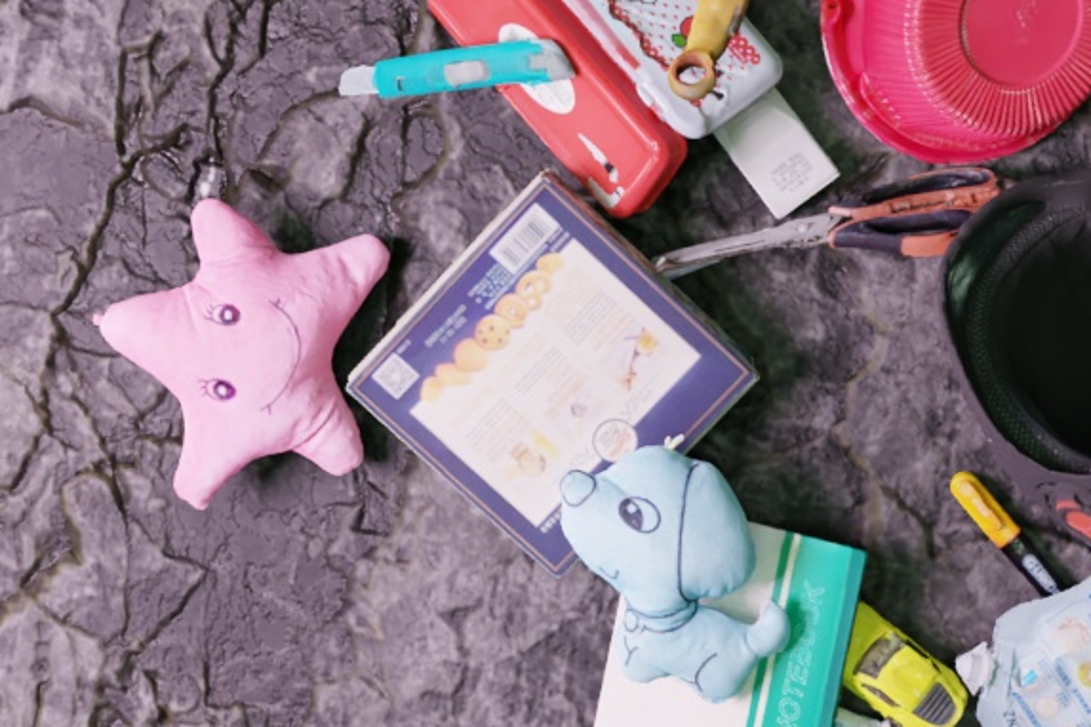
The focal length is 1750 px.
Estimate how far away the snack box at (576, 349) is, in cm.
107.4
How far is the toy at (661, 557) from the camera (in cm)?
104.6
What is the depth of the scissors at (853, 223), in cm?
103.6
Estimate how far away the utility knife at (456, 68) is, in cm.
107.6
